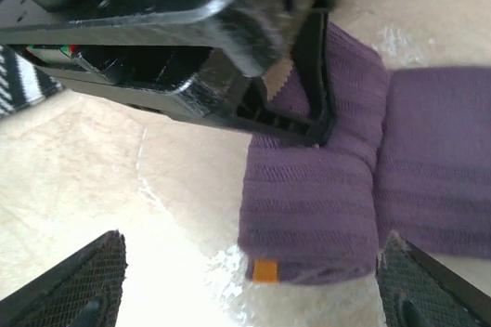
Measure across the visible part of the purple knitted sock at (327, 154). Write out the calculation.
Actual size ≈ 5.2 cm
Edges: (249, 150), (375, 158)
Size in pixels = √((375 - 249)² + (158 - 150)²) = 126 px
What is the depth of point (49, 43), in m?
0.083
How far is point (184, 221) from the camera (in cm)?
17.7
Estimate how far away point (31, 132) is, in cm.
20.8
